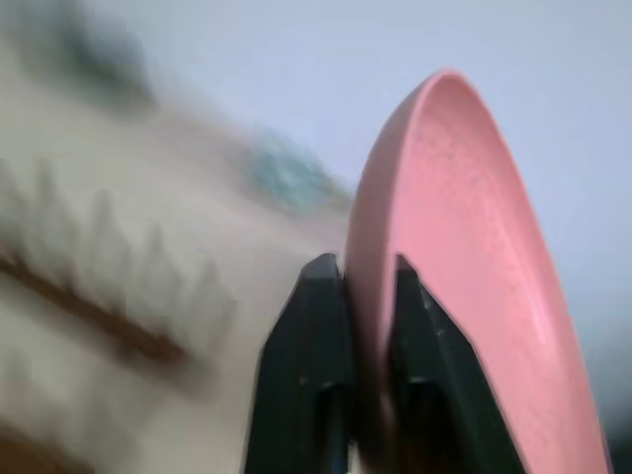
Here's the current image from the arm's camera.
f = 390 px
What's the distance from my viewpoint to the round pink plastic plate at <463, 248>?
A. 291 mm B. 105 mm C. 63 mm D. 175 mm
D
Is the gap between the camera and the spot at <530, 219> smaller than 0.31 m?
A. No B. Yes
B
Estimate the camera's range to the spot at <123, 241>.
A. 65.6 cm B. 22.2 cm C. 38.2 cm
C
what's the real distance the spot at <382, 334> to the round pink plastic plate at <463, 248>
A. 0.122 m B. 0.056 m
A
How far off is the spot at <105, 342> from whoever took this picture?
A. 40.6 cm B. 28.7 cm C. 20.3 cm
B
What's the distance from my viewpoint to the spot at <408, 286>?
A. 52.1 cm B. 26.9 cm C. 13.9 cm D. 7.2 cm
D
